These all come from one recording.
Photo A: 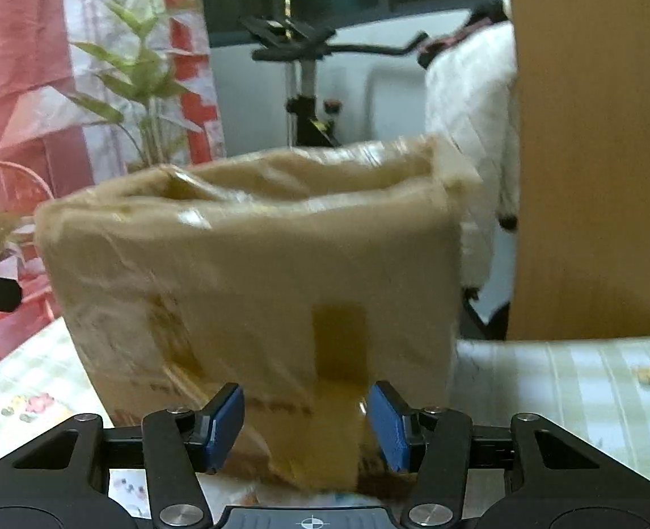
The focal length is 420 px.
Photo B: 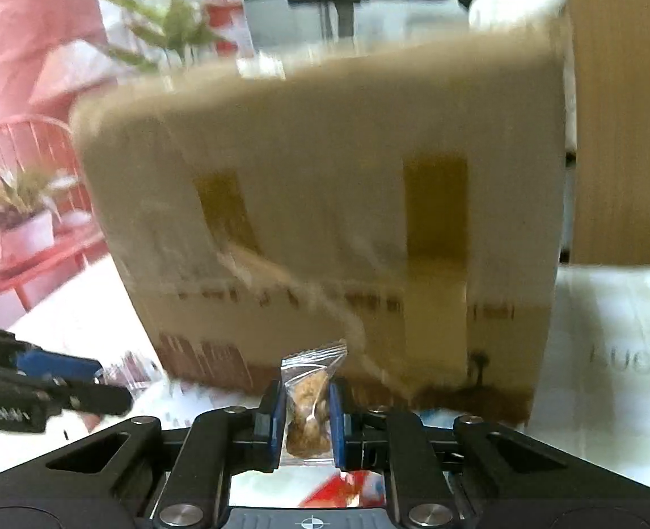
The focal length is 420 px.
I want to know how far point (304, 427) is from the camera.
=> Roughly 12.1 centimetres.
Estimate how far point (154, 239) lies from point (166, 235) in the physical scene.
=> 1.3 centimetres or so.
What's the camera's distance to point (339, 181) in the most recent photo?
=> That's 19.7 centimetres.
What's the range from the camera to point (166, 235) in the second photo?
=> 25.5 centimetres, roughly.
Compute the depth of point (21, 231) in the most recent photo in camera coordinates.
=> Around 84.1 centimetres.
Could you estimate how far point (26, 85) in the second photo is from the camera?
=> The depth is 75.0 centimetres.
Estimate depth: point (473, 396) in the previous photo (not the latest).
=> The camera is 37.5 centimetres from point (473, 396) in the previous photo (not the latest).
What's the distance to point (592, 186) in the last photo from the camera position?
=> Estimated at 50.5 centimetres.
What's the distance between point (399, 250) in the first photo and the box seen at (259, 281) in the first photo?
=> roughly 7.4 centimetres
